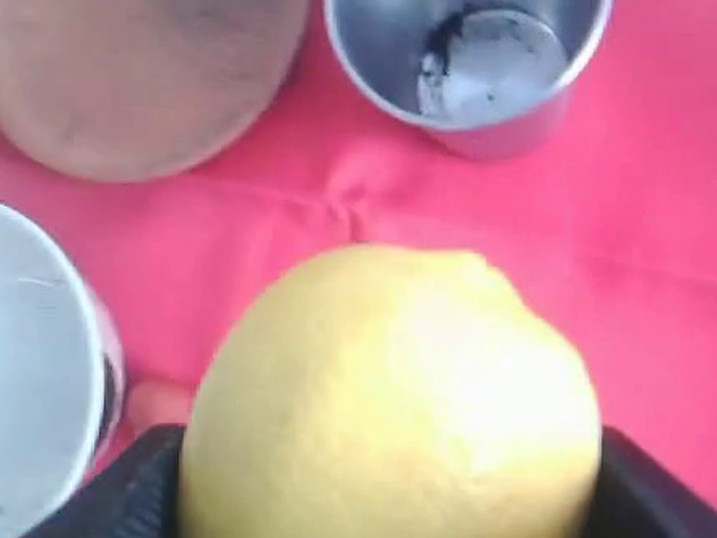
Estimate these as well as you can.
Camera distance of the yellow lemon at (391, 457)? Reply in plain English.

3.5 inches or so.

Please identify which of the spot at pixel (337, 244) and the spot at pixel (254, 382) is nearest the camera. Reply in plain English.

The spot at pixel (254, 382), it seems.

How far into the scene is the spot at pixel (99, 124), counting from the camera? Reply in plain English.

About 12.7 inches from the camera.

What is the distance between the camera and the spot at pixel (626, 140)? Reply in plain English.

Close to 10.8 inches.

